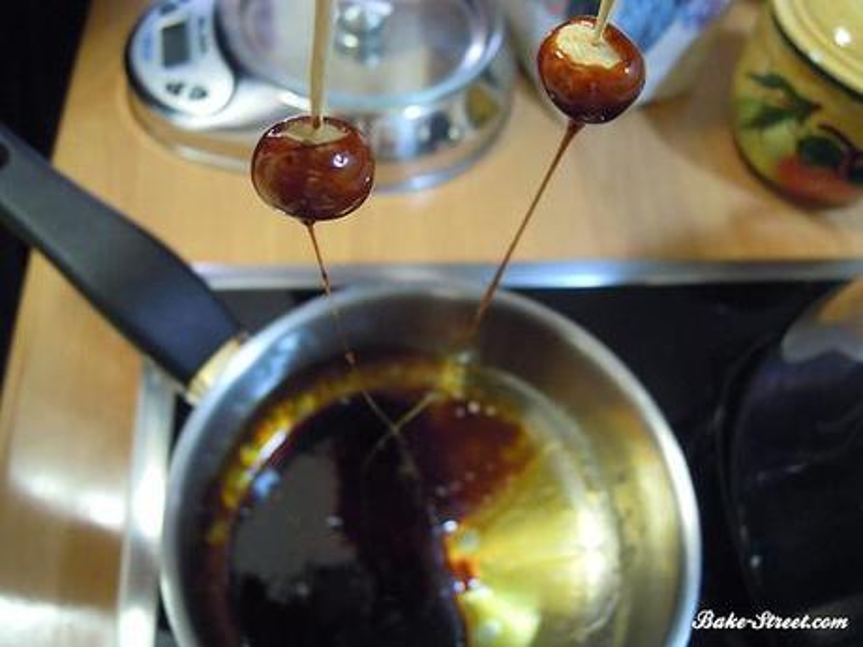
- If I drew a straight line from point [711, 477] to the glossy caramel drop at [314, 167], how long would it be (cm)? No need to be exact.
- 17 centimetres
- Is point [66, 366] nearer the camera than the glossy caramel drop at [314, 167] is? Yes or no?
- no
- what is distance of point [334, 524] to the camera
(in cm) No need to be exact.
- 39 centimetres
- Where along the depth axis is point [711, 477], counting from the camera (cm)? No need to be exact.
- 40 centimetres
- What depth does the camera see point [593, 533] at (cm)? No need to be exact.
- 40 centimetres
